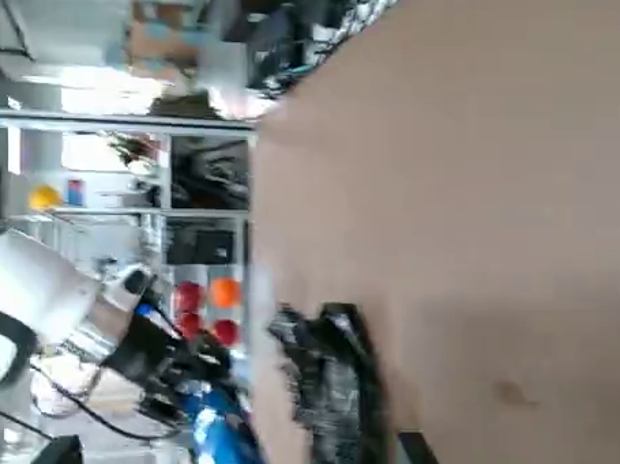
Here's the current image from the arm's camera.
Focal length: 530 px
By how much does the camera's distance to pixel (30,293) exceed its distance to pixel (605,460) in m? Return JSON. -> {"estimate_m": 0.084}
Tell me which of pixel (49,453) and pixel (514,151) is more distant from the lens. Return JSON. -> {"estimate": "pixel (514,151)"}
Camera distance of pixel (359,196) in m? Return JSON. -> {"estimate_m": 0.832}
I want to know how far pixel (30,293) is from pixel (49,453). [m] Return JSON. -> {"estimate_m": 0.436}
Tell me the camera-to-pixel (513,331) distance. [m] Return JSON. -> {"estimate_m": 0.513}
